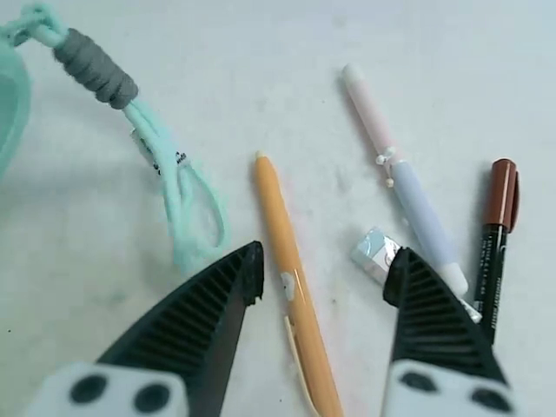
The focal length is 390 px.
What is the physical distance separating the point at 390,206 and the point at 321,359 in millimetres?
89

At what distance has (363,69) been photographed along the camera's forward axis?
9.94 inches

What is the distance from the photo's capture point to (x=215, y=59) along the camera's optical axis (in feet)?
0.82

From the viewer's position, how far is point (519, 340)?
0.621ft

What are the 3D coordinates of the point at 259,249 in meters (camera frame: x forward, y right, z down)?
(0.136, -0.009, 0.014)

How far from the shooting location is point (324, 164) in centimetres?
22.5

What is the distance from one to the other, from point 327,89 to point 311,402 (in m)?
0.18

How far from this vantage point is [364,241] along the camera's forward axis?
0.19m

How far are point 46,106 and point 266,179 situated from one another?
0.14 m

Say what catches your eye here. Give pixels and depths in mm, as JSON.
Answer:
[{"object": "grey bead", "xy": [95, 69], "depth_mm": 141}, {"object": "pale pen", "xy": [400, 177], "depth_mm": 214}, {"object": "orange pen", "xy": [289, 293], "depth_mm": 187}, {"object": "brown marker", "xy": [495, 244], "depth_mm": 197}]

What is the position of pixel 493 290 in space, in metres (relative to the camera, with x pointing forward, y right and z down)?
(0.188, 0.099, 0.039)

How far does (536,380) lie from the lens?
0.18 metres

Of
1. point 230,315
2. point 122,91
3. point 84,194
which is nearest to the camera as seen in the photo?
point 230,315

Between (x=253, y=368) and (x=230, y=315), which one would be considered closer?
(x=230, y=315)

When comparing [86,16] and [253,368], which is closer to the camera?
[253,368]

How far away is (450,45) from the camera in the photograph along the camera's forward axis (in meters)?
0.26

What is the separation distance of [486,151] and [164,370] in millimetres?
217

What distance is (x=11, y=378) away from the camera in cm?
17.6
